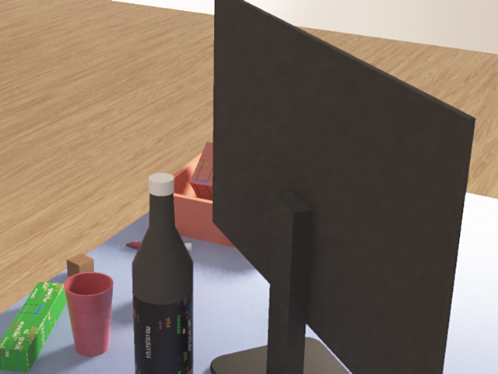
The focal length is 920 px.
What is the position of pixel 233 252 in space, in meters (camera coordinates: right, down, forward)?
(-0.027, 0.111, 1.571)

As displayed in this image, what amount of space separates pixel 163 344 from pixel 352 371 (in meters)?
0.246

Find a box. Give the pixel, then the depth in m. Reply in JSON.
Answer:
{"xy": [32, 327], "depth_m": 1.273}

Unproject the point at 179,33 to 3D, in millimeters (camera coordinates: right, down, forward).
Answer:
(-460, -1015, 6077)

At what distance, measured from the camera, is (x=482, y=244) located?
1620mm

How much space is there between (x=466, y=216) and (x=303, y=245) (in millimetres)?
727

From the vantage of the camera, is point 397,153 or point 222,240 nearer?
point 397,153

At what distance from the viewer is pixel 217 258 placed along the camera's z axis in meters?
1.549

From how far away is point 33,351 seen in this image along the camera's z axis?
49.32 inches

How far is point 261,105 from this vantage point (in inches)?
45.83

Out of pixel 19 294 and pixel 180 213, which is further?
pixel 19 294

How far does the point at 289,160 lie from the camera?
110.9 centimetres

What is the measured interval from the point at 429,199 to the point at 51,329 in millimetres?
691

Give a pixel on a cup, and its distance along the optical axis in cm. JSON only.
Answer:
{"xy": [89, 311], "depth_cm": 123.7}

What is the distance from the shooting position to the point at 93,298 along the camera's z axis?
1.229m

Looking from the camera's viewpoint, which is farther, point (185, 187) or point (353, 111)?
point (185, 187)

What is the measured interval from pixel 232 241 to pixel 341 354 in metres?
0.320

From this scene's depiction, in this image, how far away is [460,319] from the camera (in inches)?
54.61

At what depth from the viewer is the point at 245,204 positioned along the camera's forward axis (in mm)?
1259
